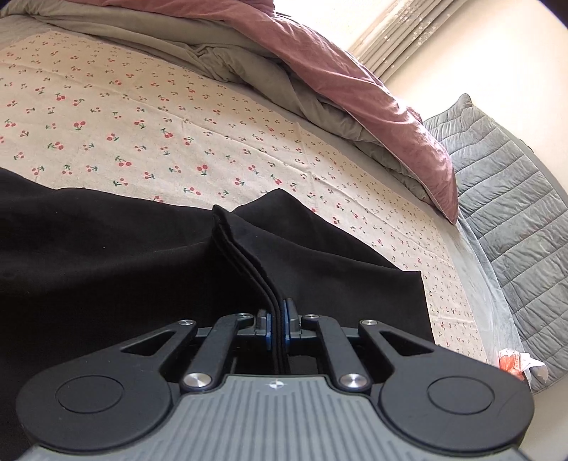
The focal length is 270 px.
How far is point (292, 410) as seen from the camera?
5.0 centimetres

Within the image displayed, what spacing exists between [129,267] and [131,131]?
175 millimetres

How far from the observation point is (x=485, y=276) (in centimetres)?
87.0

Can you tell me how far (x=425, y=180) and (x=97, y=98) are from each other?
2.848ft

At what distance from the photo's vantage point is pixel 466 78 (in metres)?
1.26

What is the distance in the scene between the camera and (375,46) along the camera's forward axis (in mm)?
1643

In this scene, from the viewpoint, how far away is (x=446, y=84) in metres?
1.42

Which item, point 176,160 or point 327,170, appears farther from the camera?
point 327,170

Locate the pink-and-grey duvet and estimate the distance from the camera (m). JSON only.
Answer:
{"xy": [337, 82], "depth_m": 0.500}

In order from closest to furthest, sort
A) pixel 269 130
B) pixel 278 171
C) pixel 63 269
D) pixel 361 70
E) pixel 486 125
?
pixel 63 269
pixel 278 171
pixel 269 130
pixel 361 70
pixel 486 125

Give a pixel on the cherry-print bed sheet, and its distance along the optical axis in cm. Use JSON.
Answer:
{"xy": [142, 116], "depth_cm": 25.2}

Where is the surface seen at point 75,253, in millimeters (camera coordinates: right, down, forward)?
(-121, 7, 126)

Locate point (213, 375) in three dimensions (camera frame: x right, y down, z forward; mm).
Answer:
(-16, 35, 62)

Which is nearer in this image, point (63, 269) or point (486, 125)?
point (63, 269)

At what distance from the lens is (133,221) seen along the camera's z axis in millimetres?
164

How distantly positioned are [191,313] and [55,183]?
0.508 ft

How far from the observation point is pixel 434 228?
0.70m

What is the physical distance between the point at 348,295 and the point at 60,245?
23.5 cm

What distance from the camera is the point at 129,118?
240 millimetres
